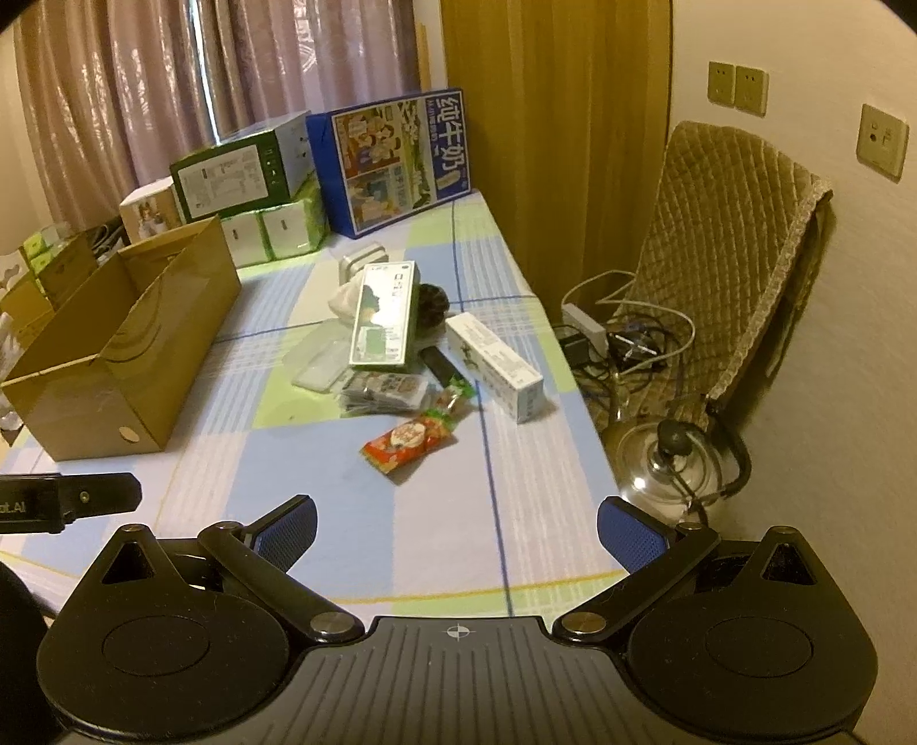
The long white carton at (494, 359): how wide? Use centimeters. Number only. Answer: 3.8
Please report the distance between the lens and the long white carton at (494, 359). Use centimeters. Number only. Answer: 36.7
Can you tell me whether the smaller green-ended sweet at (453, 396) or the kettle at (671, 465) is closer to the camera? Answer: smaller green-ended sweet
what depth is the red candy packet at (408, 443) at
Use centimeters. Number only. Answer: 33.4
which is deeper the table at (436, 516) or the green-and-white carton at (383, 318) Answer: green-and-white carton
